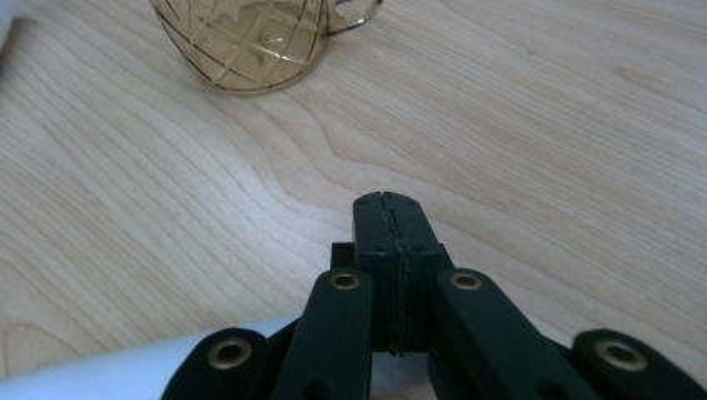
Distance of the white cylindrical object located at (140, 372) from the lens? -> That's 0.11 m.
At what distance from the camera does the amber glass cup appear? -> Estimated at 0.14 m.
